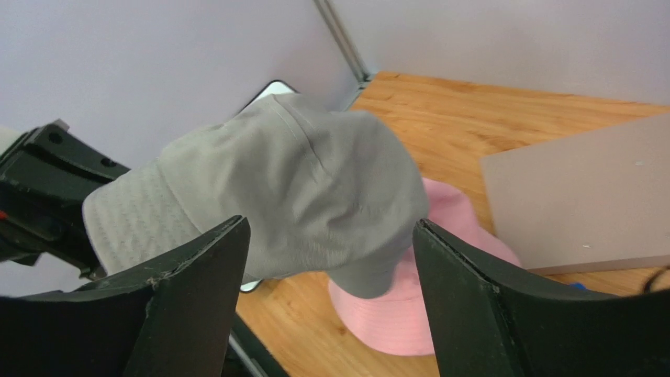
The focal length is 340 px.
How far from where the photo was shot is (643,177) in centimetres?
48.7

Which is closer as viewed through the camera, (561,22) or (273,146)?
(273,146)

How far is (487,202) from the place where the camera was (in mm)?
586

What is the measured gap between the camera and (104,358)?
61 mm

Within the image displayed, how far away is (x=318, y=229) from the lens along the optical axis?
0.21m

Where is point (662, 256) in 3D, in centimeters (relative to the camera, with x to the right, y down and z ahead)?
(41.7, 8.7, 42.1)

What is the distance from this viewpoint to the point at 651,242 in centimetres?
43.3

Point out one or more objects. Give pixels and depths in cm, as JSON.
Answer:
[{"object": "flat grey-brown board", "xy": [574, 204], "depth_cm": 50.7}]

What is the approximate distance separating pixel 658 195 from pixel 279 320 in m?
0.64

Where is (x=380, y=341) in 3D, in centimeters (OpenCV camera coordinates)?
(6.1, 18.6, 40.6)

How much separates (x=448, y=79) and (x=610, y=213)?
446 millimetres

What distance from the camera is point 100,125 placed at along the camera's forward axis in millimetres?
617

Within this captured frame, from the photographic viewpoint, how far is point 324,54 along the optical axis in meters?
0.90

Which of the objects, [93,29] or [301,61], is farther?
[301,61]

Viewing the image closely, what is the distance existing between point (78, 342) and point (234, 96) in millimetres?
772

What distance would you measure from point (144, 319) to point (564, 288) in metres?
0.09

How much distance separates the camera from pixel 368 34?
0.84 meters

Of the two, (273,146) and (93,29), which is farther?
(93,29)
